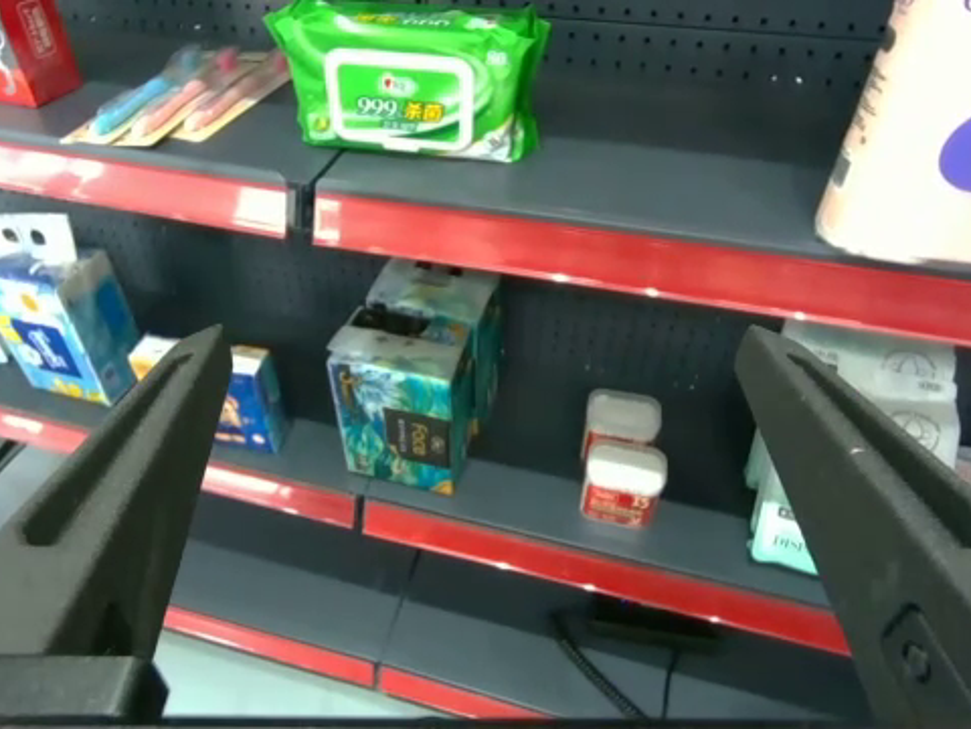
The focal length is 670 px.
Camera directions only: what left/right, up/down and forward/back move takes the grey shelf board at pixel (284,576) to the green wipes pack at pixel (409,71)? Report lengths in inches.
Right 8.9 in; up 21.4 in; back 22.2 in

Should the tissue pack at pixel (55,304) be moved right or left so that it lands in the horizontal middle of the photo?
Right

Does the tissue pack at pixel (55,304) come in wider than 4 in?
Yes

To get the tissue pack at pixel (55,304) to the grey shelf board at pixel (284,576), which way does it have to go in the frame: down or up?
Down

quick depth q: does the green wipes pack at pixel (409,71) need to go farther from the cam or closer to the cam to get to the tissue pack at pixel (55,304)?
Farther

